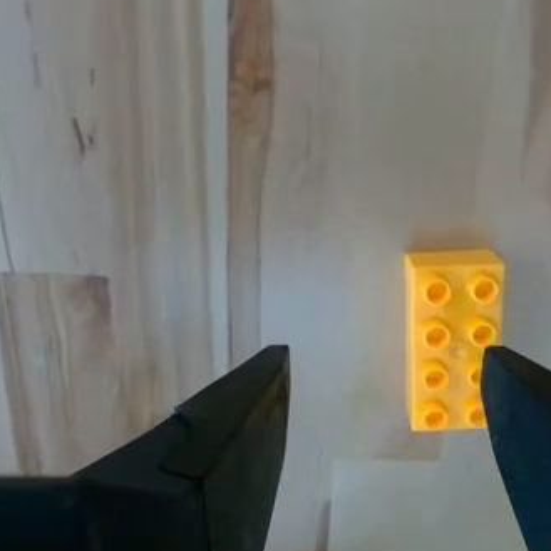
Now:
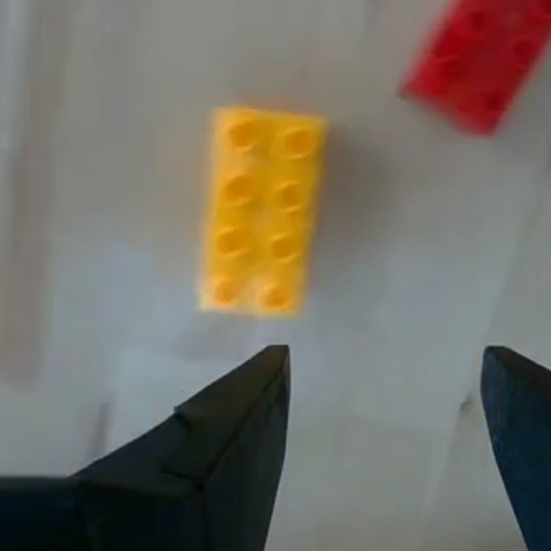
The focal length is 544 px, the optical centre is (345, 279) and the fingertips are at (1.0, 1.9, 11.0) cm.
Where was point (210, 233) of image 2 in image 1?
[413, 369]
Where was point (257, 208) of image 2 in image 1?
[453, 349]
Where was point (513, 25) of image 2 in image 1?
out of view
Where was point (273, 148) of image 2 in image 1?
[463, 300]
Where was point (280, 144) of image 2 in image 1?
[469, 296]
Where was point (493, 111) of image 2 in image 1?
out of view
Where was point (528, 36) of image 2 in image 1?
out of view
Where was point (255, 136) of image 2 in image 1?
[446, 293]
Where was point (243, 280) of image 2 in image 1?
[449, 406]
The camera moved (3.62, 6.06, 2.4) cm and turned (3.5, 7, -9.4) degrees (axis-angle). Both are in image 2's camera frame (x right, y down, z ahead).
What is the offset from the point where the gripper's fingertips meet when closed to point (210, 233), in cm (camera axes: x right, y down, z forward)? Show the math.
Match in image 1: (413, 369)
Lens distortion: small
Without the rotation = (413, 369) rotated by (-3.5, -7, 9.4) degrees = (328, 407)
Shift in y = 407 - 233 = 174 px
Pixels from centre = 407 - 279 = 128 px
Depth = (focal length * move down - pixels from centre * move ahead) / shift = (544 * 6.06 - 128 * 2.4) / 174 = (3296.64 - 307.2) / 174 = 2989.44 / 174 = 17.2 cm
Right of the camera = (x - centre x) * depth / focal length = (210 - 345) * 17.2 / 544 = -4.3 cm
Down from the camera = (y - centre y) * depth / focal length = (233 - 279) * 17.2 / 544 = -1.5 cm
From the fingertips = (right, down, depth) - fingertips = (-4.3, -1.5, 17.2) - (1.0, 1.9, 11.0) = (-5.3, -3.4, 6.2) cm
Between the fingers? no
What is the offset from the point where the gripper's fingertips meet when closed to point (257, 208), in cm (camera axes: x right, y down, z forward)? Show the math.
Match in image 1: (453, 349)
Lens distortion: small
Without the rotation = (453, 349) rotated by (-3.5, -7, 9.4) degrees = (371, 393)
Shift in y = 393 - 208 = 185 px
Pixels from centre = 393 - 279 = 114 px
Depth = (focal length * move down - pixels from centre * move ahead) / shift = (544 * 6.06 - 114 * 2.4) / 185 = (3296.64 - 273.6) / 185 = 3023.04 / 185 = 16.3 cm
Right of the camera = (x - centre x) * depth / focal length = (257 - 345) * 16.3 / 544 = -2.6 cm
Down from the camera = (y - centre y) * depth / focal length = (208 - 279) * 16.3 / 544 = -2.1 cm
From the fingertips = (right, down, depth) - fingertips = (-2.6, -2.1, 16.3) - (1.0, 1.9, 11.0) = (-3.6, -4.0, 5.3) cm
Between the fingers? no
